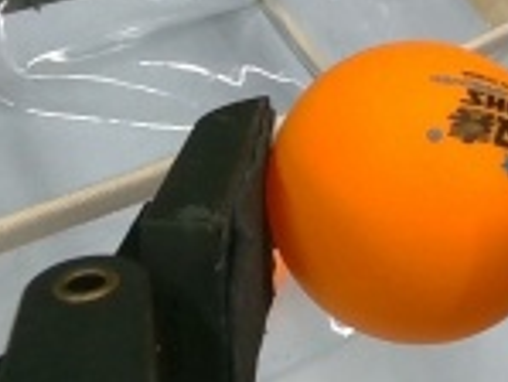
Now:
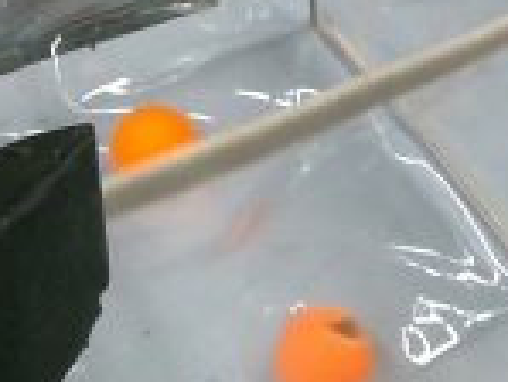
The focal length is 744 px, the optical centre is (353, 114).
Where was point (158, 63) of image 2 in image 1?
[103, 31]
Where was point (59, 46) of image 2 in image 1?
[5, 8]
